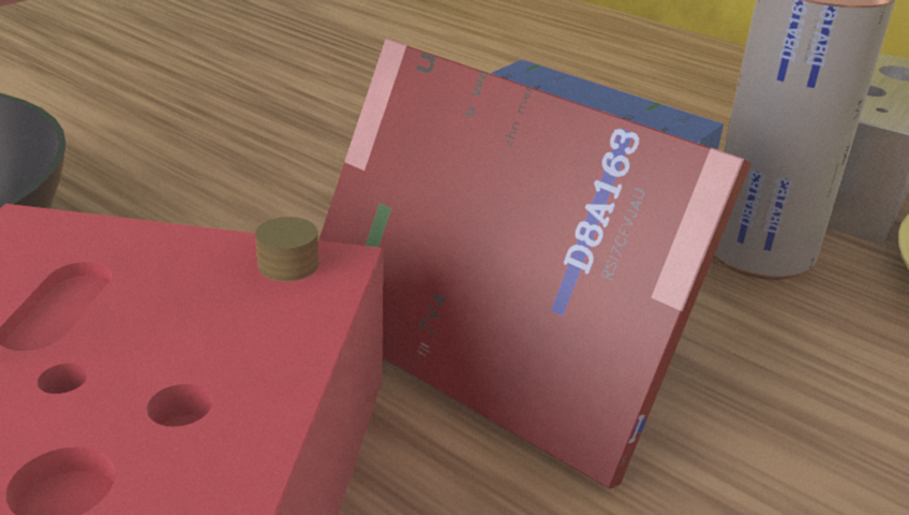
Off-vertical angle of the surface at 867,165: 0°
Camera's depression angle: 32°
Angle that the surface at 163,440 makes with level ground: 0°
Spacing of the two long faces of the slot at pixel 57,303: 2 centimetres
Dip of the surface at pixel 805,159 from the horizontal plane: 90°
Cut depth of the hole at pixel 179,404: 1 centimetre
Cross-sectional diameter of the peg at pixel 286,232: 2 centimetres
